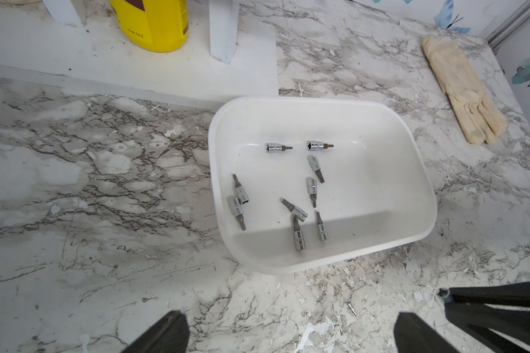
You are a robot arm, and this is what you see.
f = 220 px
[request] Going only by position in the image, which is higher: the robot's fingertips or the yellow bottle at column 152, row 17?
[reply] the yellow bottle at column 152, row 17
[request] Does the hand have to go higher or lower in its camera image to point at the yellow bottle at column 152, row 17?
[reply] up
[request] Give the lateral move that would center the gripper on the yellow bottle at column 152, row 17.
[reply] left: 0.136 m
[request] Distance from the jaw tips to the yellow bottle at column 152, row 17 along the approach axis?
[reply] ~0.209 m
